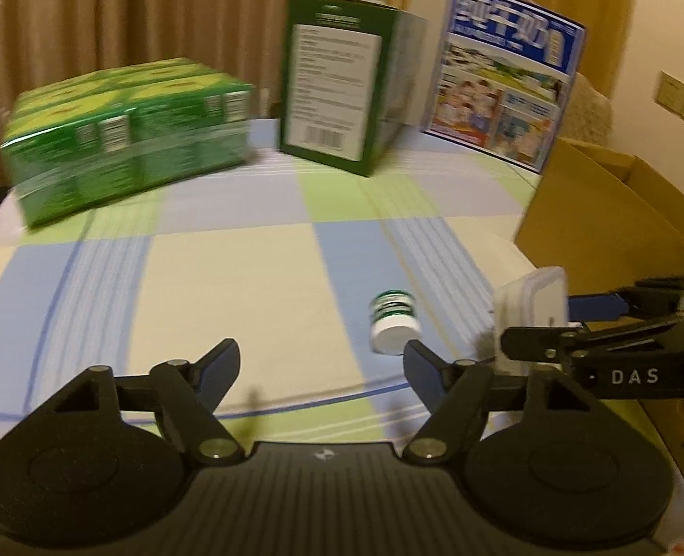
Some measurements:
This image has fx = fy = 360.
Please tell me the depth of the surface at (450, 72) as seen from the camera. About 48.9 cm from the camera.
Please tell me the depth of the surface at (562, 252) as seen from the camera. About 29.9 cm from the camera.
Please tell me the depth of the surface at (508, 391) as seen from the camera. About 8.8 cm from the camera.
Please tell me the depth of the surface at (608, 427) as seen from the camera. About 5.8 cm from the camera.
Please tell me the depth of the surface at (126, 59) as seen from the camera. About 87.9 cm from the camera.
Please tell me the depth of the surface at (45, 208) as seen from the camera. About 24.4 cm from the camera.
